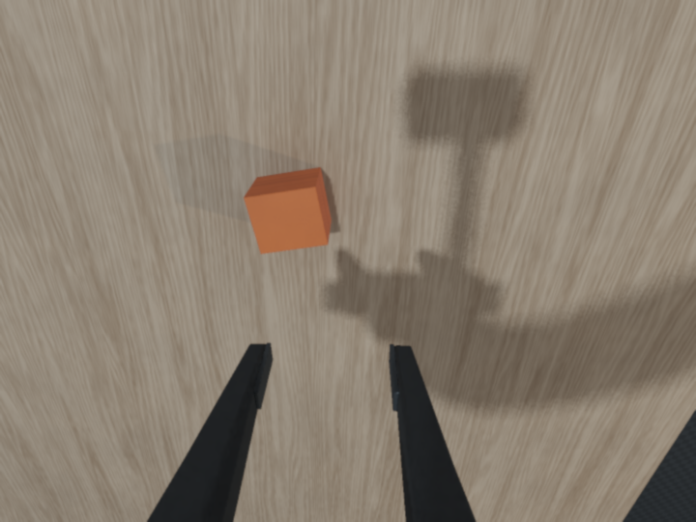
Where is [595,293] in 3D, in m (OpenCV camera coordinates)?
(0.186, 0.024, 0.314)

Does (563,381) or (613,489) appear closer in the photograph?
(563,381)

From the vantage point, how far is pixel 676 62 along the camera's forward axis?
236 millimetres

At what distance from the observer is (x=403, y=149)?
26.4 cm

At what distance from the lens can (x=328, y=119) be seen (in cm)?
25.5

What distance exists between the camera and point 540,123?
0.254 m

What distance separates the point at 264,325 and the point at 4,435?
303mm

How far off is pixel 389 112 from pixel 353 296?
13.6 cm

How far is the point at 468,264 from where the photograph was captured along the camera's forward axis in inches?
11.95

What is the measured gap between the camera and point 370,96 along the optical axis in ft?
0.815

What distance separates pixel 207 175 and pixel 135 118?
0.172 ft

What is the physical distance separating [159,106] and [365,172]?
0.435 feet

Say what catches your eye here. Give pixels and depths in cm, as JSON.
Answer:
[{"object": "block", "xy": [289, 211], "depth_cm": 24.5}]

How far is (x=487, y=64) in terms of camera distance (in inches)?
9.40

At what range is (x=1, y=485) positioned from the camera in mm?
451

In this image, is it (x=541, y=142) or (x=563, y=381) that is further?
(x=563, y=381)

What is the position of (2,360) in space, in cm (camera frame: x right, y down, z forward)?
(-29.7, 8.5, 36.0)

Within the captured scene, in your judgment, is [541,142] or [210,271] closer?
[541,142]
